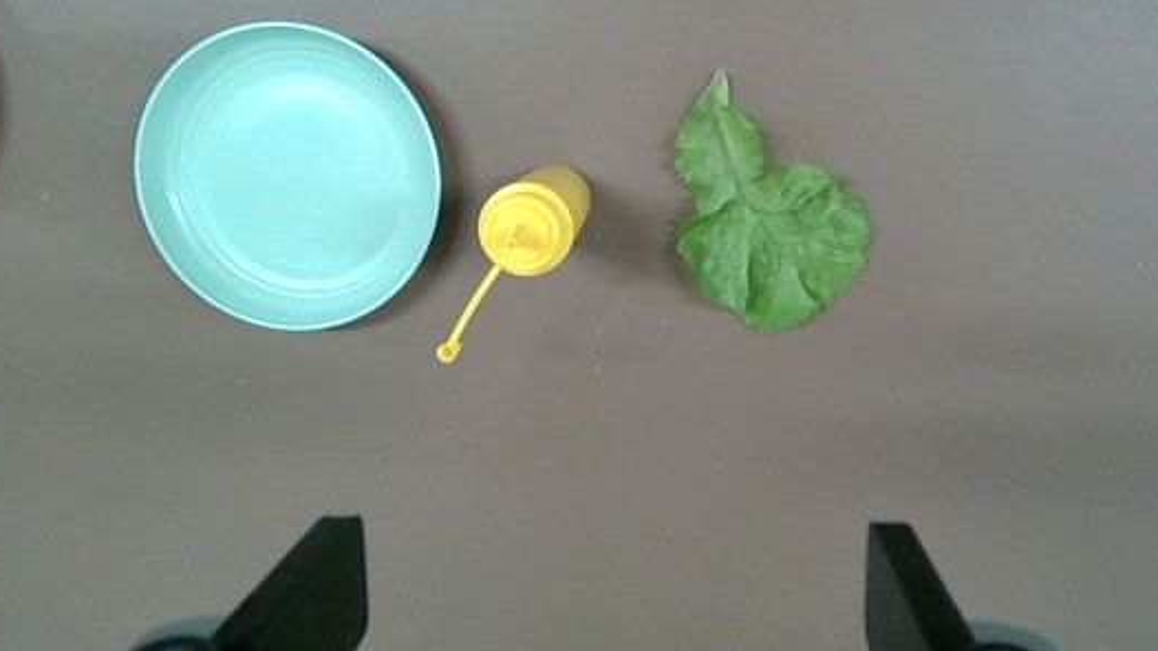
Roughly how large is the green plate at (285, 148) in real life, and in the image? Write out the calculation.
Physical size ≈ 19.7 cm
Edge pixels: (135, 176), (440, 176)
Size in pixels = 440 − 135 = 305 px
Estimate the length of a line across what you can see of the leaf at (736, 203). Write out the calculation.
Physical size ≈ 14.2 cm
Edge pixels: (678, 149), (835, 294)
Size in pixels = √((835 − 678)² + (294 − 149)²) = 214 px
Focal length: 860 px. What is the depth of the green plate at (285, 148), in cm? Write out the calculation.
Depth = focal length × physical size / size in pixels = 860 × 19.7 / 305 = 55.5 cm
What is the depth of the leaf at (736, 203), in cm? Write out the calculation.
Depth = focal length × physical size / size in pixels = 860 × 14.2 / 214 = 57.1 cm
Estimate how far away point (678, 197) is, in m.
0.567
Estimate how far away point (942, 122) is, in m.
0.554
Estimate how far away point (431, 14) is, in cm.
55.0
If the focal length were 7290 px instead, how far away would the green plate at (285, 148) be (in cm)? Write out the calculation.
Depth = focal length × physical size / size in pixels = 7290 × 19.7 / 305 = 470.9 cm
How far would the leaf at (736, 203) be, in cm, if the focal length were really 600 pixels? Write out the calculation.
Depth = focal length × physical size / size in pixels = 600 × 14.2 / 214 = 39.8 cm
